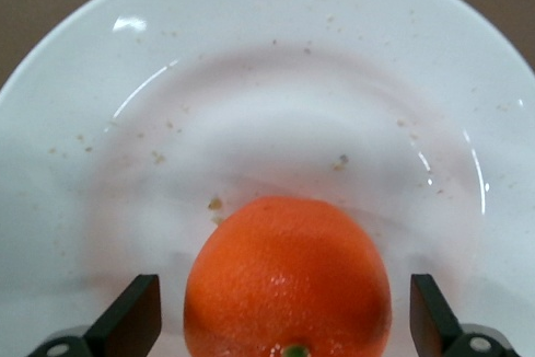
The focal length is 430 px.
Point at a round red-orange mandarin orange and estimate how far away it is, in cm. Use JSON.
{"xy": [288, 288], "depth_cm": 12.4}
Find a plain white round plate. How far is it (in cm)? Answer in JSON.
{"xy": [91, 129], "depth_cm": 15.5}
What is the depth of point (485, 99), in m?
0.151
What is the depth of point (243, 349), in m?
0.123
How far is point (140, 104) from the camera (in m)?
0.158
